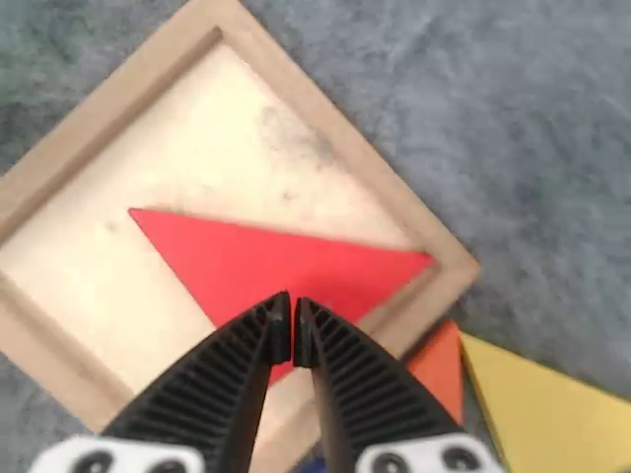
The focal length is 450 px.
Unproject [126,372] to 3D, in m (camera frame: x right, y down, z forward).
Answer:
(-0.057, 0.044, 0.141)

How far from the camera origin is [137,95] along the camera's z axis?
0.134m

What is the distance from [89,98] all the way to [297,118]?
0.203 feet

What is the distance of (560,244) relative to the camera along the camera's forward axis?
158mm

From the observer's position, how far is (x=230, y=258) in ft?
0.460

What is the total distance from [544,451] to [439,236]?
0.274 ft

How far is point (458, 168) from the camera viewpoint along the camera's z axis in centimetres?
15.3

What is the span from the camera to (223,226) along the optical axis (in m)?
0.139

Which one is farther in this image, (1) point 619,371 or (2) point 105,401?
(1) point 619,371

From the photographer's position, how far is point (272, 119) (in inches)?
5.61

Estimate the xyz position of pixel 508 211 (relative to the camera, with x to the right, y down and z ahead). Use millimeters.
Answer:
(68, -7, 155)

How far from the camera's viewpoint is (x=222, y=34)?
13.8 cm

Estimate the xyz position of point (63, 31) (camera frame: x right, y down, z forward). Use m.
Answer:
(-0.077, -0.062, 0.139)

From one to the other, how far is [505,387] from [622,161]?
3.55 inches

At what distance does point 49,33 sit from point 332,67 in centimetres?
8.9

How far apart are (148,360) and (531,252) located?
0.133m

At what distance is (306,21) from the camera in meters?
0.147

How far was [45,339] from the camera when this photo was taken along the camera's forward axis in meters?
0.135

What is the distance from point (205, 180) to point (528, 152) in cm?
11.0
